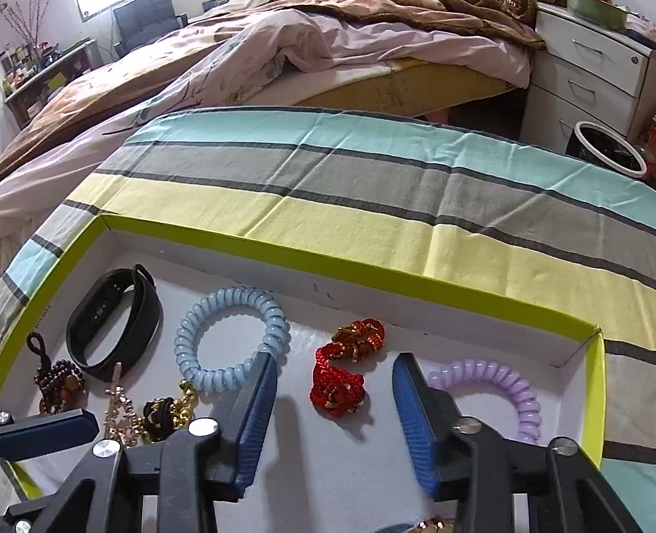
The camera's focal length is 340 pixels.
viewer distance to the spot at <528, 455> ... 6.5 centimetres
viewer distance to the spot at <302, 398> ... 12.6 centimetres
viewer distance to the spot at <602, 158> ... 58.3 centimetres
viewer distance to the spot at <70, 272> ... 16.8 centimetres
viewer distance to the spot at <225, 300> ... 15.4 centimetres
viewer distance to the spot at <593, 279> ... 14.0 centimetres
